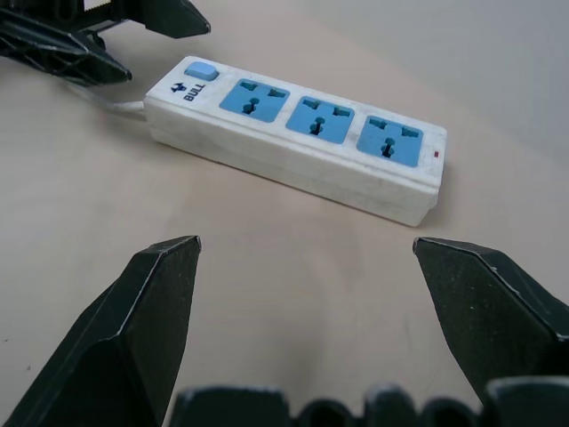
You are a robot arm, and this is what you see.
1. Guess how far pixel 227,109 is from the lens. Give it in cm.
about 19.6 cm
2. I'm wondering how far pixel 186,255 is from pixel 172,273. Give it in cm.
about 1.3 cm
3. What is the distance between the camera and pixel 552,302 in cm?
about 6.3 cm
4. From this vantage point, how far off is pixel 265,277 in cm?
about 17.3 cm
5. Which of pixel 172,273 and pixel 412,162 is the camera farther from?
pixel 412,162
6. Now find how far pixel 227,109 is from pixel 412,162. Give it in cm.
about 10.4 cm
